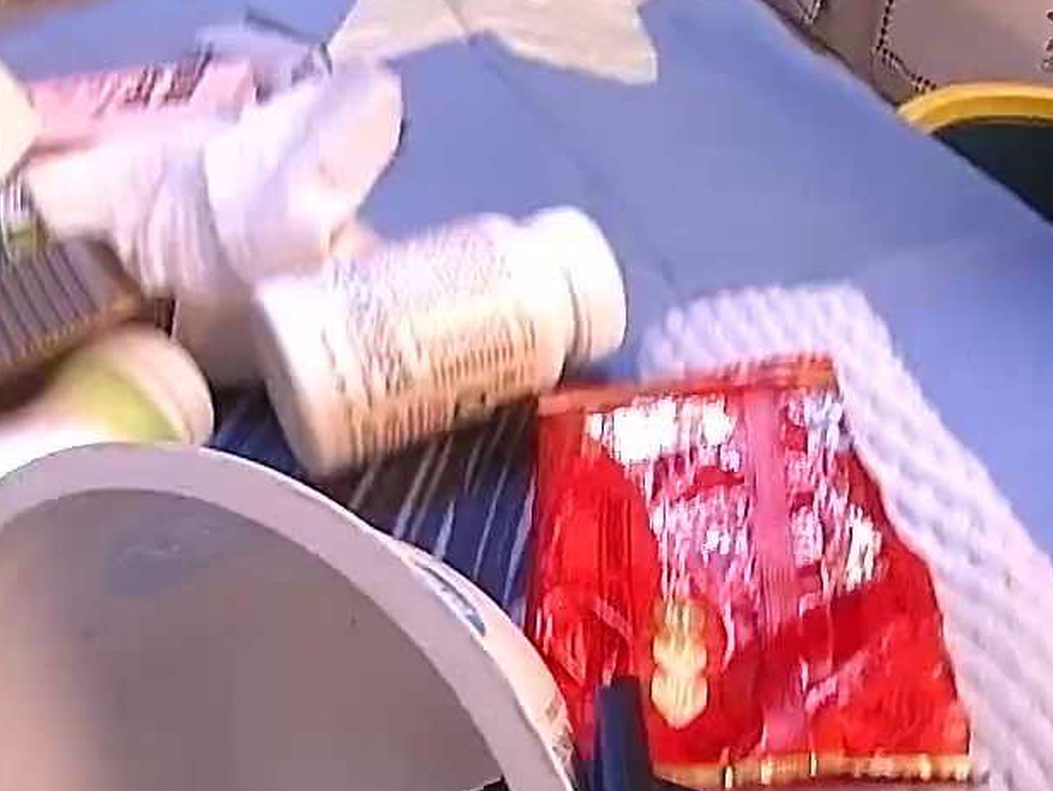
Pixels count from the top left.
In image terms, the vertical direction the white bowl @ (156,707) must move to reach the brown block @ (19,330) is up.
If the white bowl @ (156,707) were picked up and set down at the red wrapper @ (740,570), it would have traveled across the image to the right.
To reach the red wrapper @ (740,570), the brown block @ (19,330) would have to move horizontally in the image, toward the right.
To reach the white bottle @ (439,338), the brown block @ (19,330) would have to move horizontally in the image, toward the right.
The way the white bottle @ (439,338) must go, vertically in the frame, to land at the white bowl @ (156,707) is down.
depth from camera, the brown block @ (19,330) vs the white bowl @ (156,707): farther
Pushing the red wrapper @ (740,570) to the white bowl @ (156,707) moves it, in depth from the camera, closer
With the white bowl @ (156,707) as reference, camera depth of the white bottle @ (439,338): farther.
